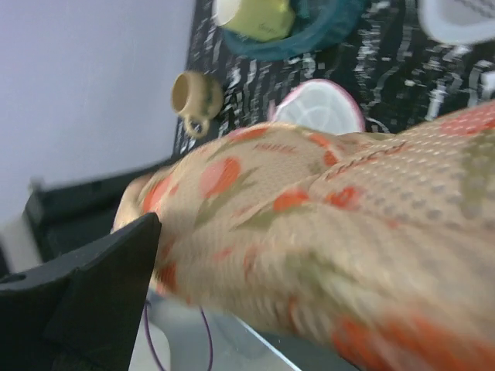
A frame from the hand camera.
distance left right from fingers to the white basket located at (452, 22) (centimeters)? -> Probably 22.0 cm to the right.
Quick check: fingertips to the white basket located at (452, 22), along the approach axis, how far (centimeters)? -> Close to 26.1 cm.
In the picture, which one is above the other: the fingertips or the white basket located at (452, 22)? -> In the picture, the white basket located at (452, 22) is above the fingertips.
